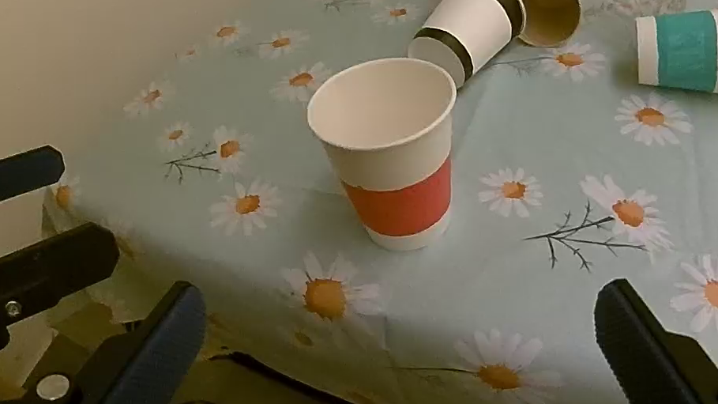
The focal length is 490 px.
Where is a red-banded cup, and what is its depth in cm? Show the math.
Pixel: (378, 118)
Edges: (374, 240), (383, 59)
Span in the image = √((383 − 374)² + (240 − 59)²) = 181 px
Real span ≈ 10.1 cm
Depth = focal length × real span / span in the image = 490 × 10.1 / 181 = 27.3 cm
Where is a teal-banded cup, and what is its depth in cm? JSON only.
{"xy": [699, 50], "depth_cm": 29.8}
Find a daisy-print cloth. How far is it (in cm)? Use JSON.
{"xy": [589, 175], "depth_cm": 29.4}
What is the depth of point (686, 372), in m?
0.070
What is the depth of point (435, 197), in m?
0.253
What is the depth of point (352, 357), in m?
0.277
